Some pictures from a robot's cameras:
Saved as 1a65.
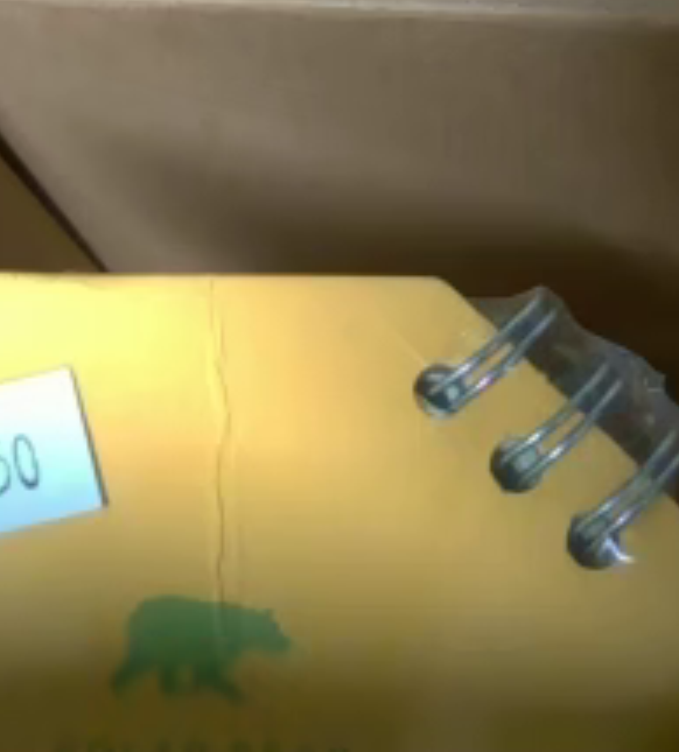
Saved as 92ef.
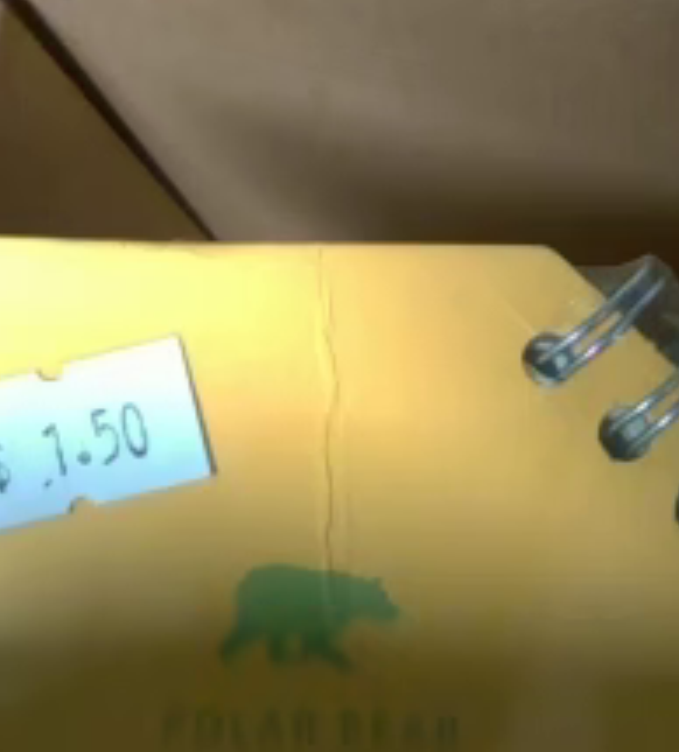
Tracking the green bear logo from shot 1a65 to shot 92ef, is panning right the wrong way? No
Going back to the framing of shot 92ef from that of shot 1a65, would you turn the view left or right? Left
